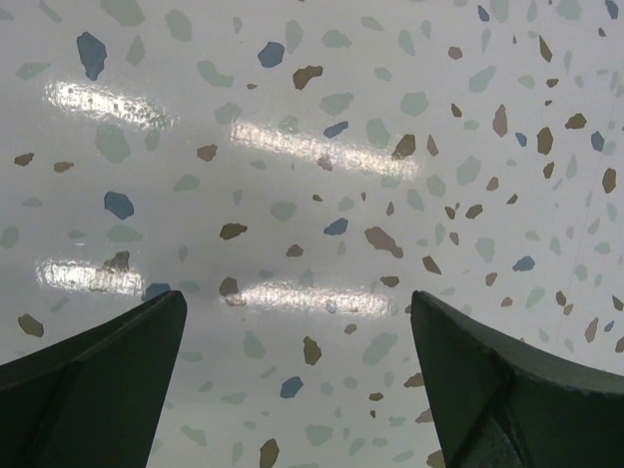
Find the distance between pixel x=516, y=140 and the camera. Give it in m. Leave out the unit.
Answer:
0.262
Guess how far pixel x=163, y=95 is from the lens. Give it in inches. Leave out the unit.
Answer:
7.9
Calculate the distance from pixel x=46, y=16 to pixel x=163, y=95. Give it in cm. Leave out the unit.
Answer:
5.9
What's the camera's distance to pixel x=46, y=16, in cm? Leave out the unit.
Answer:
18.3
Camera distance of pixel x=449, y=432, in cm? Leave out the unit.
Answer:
10.6
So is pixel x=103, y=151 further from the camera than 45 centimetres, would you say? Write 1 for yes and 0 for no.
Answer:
0
